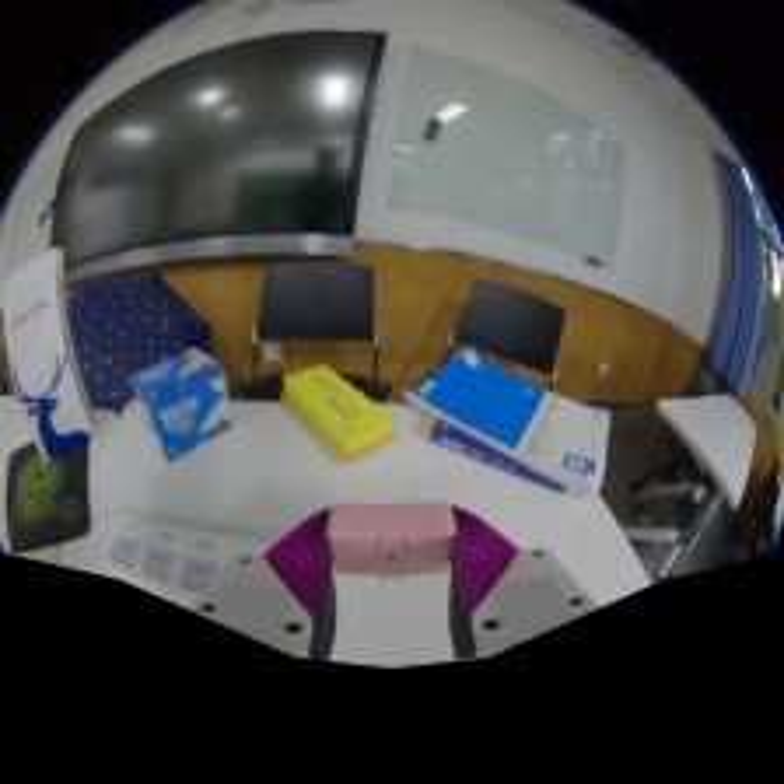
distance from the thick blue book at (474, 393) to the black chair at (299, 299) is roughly 32.0in
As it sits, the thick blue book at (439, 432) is 0.8in tall.
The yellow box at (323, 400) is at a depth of 15.2in.
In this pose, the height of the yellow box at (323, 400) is 1.7in.
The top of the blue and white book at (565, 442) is 1.5in above the tabletop.
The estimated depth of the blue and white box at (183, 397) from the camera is 11.4in.
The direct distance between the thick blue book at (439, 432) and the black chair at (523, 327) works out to 38.1in.
